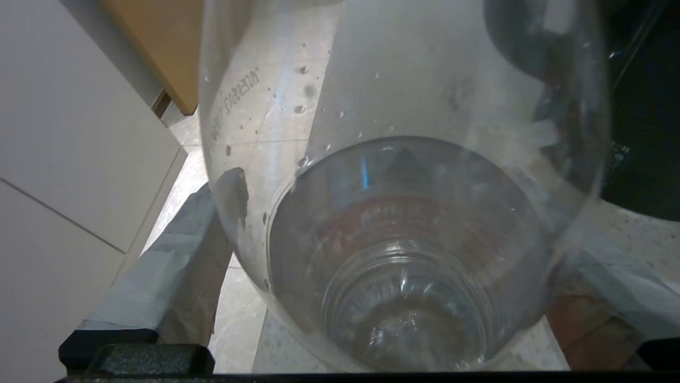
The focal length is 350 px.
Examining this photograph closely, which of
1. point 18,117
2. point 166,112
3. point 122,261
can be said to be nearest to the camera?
point 18,117

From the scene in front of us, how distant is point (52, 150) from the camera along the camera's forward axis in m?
0.999

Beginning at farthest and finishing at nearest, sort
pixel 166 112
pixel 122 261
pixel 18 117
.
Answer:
1. pixel 166 112
2. pixel 122 261
3. pixel 18 117

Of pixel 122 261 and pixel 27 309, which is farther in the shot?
pixel 122 261

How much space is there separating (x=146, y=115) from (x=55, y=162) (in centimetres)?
40.1

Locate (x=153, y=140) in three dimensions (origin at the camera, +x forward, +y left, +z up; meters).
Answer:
(1.372, 0.760, 0.228)

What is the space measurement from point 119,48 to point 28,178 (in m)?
0.750

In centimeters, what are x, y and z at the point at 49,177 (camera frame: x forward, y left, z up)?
(99.1, 85.5, 5.8)

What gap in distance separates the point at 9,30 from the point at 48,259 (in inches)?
24.83

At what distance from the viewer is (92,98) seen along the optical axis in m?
1.120

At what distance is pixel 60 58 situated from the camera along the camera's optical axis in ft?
3.368

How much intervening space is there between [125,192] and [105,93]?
346mm

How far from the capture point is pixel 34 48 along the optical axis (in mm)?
964

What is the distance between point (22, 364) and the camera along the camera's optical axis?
0.917 metres

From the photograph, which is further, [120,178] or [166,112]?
[166,112]

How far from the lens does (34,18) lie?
966 millimetres

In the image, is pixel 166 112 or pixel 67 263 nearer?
pixel 67 263

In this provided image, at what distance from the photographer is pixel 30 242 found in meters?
0.936

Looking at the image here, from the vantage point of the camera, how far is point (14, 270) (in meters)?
0.902

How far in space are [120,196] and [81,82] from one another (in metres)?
0.387

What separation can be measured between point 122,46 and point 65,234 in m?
0.857

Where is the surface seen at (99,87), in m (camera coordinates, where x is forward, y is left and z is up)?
(1.145, 0.820, 0.370)

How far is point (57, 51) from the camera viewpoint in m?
1.021
